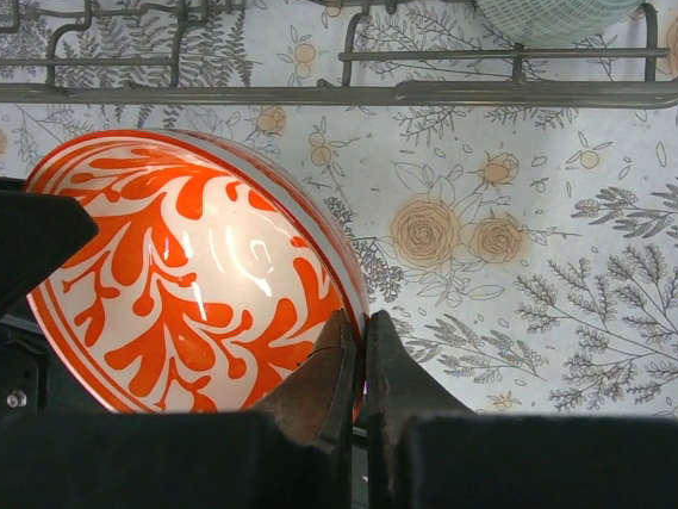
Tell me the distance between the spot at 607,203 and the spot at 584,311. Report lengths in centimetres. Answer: ~6 centimetres
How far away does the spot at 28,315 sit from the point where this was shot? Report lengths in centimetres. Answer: I'd say 40 centimetres.
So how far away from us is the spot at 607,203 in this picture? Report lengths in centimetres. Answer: Somewhere near 27 centimetres.
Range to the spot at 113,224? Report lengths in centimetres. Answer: Estimated at 18 centimetres.
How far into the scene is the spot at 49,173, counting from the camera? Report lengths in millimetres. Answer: 146 millimetres or so.
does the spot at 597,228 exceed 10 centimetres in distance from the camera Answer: Yes.
